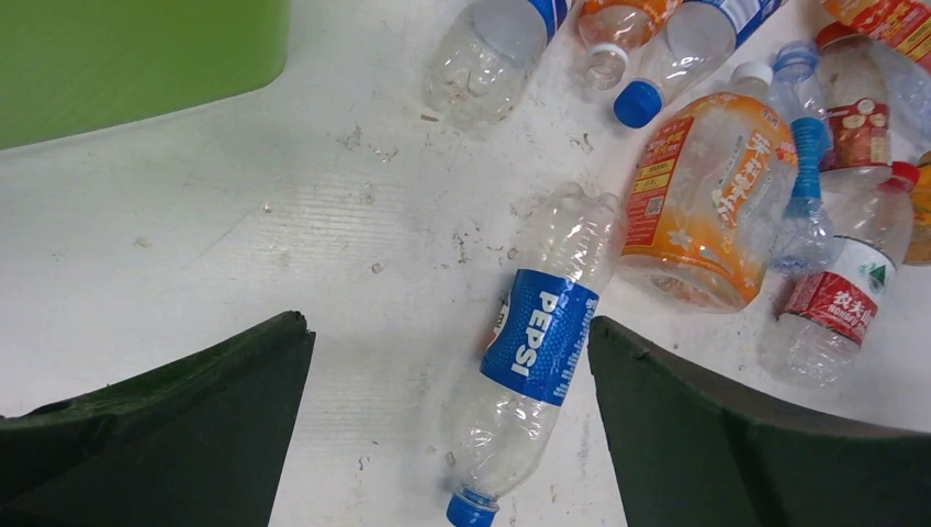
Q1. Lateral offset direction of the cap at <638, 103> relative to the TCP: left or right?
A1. My answer: right.

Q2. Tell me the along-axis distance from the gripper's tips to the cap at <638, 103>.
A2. About 22.5 centimeters, forward only.

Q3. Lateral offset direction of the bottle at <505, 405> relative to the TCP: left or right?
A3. The answer is right.

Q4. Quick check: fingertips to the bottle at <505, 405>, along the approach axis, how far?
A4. Approx. 4.1 centimeters.

